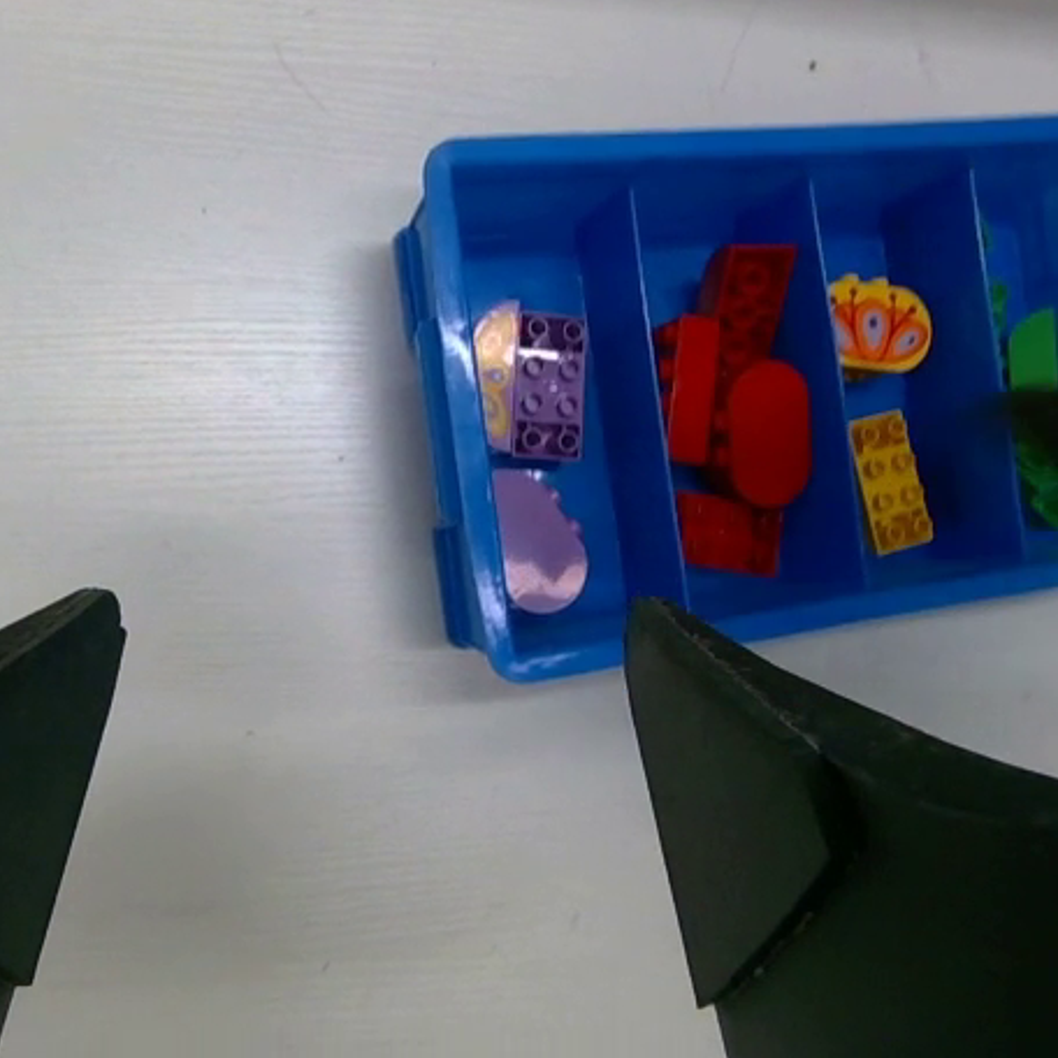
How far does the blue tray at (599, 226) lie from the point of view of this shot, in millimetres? 392 mm
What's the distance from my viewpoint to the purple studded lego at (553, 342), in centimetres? 39.3 cm
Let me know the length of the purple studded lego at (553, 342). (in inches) 2.4 in
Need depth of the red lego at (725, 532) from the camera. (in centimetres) 40.7 cm
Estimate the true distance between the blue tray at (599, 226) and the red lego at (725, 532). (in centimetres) 14.6 cm
